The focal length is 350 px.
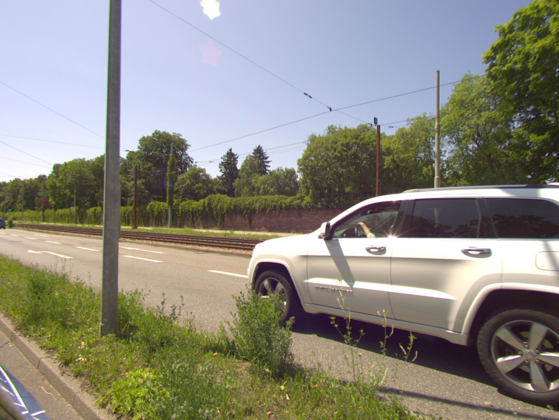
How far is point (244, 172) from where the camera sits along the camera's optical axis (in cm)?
6971

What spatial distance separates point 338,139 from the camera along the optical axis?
26134 mm

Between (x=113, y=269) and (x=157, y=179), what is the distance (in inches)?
1716

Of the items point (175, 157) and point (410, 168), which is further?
point (175, 157)

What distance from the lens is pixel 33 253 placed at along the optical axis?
15.4 meters

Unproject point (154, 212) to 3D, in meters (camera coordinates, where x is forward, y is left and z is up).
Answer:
(46.60, 16.51, -0.32)

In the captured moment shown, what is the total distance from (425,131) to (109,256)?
17786mm

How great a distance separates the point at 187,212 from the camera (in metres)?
41.4

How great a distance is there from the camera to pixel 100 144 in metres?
3.90

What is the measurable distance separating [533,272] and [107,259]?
46.5 feet

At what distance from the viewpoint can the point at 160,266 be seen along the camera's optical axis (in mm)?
11258

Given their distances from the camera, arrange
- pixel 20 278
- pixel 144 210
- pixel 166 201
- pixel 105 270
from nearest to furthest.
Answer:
pixel 20 278
pixel 105 270
pixel 144 210
pixel 166 201

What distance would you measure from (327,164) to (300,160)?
444cm

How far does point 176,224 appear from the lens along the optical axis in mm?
43585

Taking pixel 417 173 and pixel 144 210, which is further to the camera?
pixel 144 210

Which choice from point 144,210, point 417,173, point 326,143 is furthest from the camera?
point 144,210

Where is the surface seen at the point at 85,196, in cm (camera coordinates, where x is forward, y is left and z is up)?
(6900, 3780, 260)

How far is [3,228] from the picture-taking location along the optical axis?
146 feet

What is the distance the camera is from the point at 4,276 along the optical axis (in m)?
7.66

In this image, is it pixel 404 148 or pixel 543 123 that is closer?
pixel 543 123

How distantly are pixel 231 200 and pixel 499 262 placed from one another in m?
33.8

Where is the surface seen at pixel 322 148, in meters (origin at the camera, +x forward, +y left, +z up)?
(26.97, -3.33, 4.61)

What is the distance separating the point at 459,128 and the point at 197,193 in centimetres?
3413
